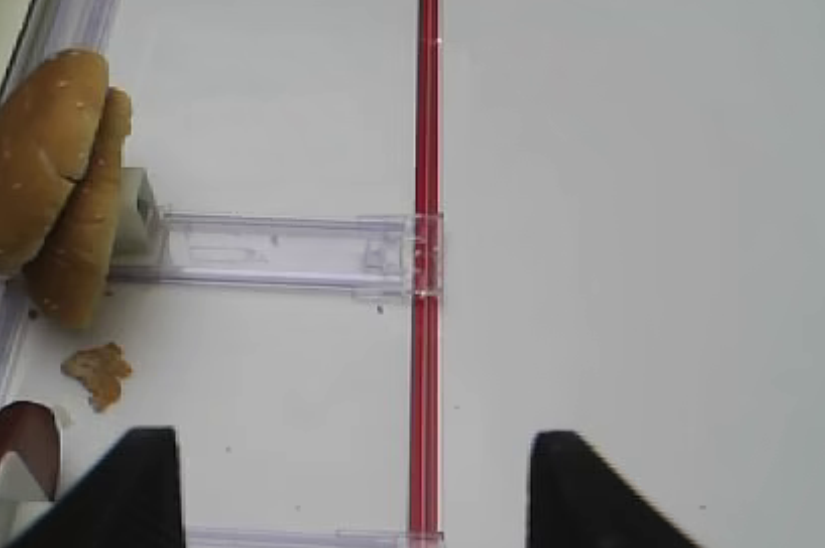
Q: side-to-side offset of the crumb at 101,365 from fingertips
I need it in cm.
A: left: 9.4
Q: how far till the fingertips are even with the crumb at 101,365
I need it in cm. Leave out the unit.
A: 22.9
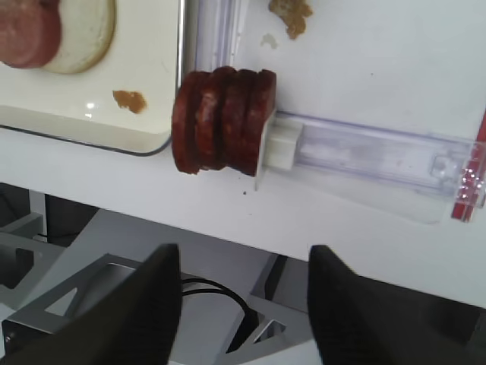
Q: side-to-side offset of the crumb at 292,11 from fingertips
I need it in cm.
A: right: 2.9
Q: how far till the fingertips are even with the crumb at 292,11
I need it in cm. Leave out the unit.
A: 14.2
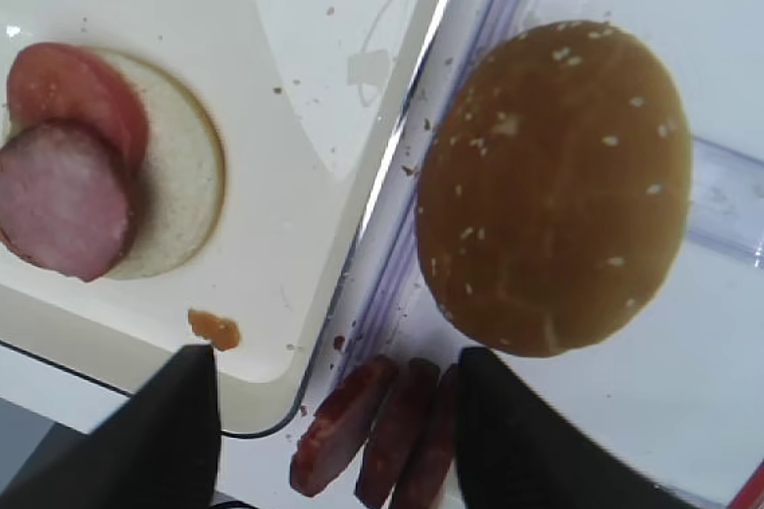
Q: side-to-side offset of the meat patty at 55,190 from fingertips
I need it in cm.
A: left: 10.0
Q: how far till the fingertips are even with the meat patty at 55,190
I need it in cm. Leave out the unit.
A: 12.4
